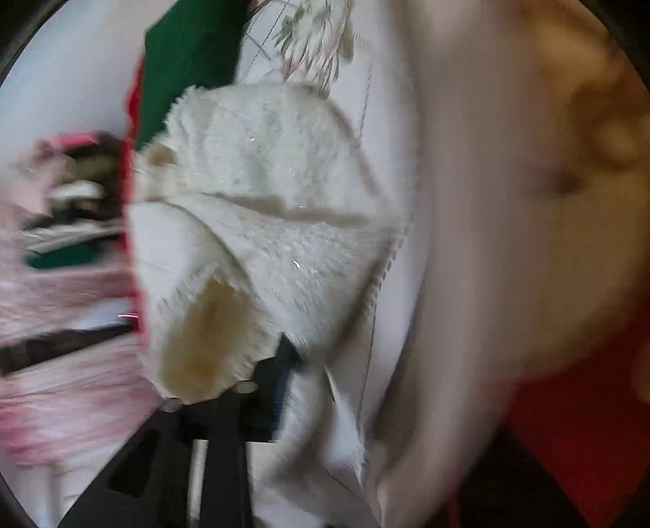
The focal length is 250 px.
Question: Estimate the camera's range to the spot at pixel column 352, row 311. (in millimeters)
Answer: Approximately 102 millimeters.

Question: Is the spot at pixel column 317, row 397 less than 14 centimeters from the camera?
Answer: Yes.

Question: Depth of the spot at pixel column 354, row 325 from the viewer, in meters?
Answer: Approximately 0.104 meters.

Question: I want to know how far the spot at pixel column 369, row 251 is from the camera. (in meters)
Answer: Approximately 0.094 meters.

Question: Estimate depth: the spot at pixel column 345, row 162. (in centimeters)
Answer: Approximately 10.0 centimeters.

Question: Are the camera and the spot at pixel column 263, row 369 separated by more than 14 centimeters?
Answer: No.

